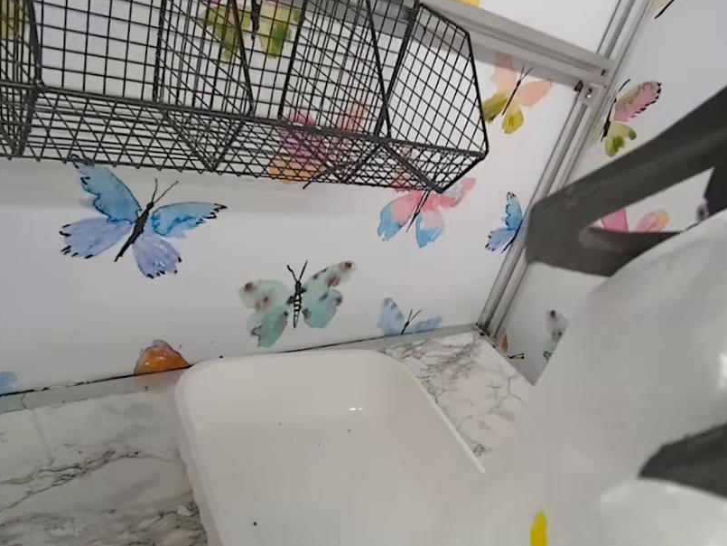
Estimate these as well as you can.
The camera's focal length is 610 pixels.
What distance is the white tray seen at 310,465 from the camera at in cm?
59.7 centimeters.

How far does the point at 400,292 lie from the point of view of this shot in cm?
83.9 centimeters.

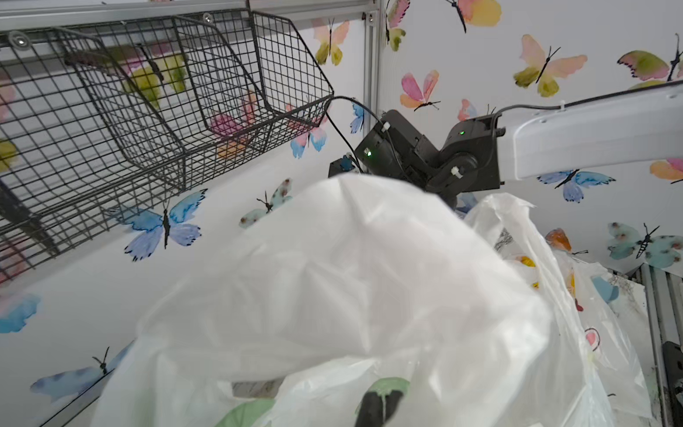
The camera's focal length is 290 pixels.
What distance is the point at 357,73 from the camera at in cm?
74.8 centimeters.

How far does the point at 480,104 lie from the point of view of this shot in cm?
67.4 centimeters.

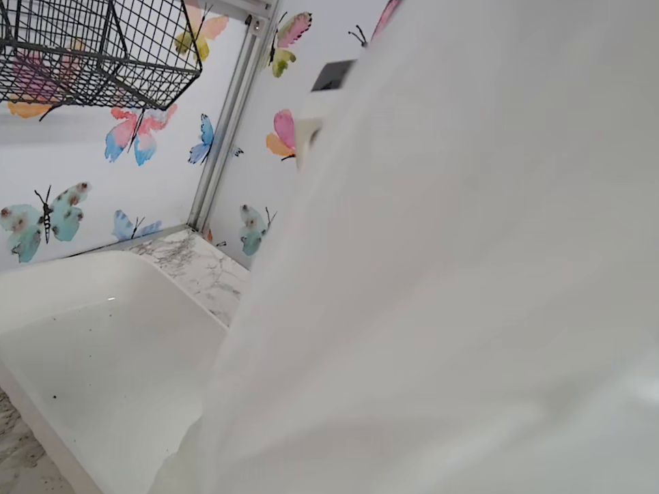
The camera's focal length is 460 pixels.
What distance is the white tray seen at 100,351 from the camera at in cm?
50.6 centimeters.

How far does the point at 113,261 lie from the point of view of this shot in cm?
56.9 centimeters.

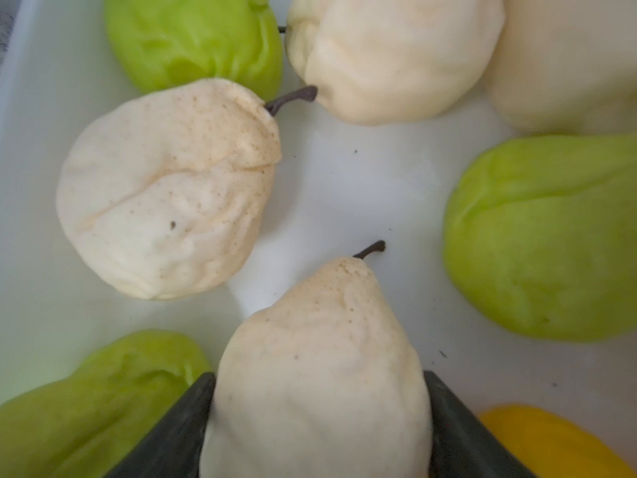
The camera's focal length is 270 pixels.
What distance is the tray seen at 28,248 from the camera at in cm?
9.2 centimeters.

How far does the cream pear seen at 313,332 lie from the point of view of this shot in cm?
7.0 centimeters.

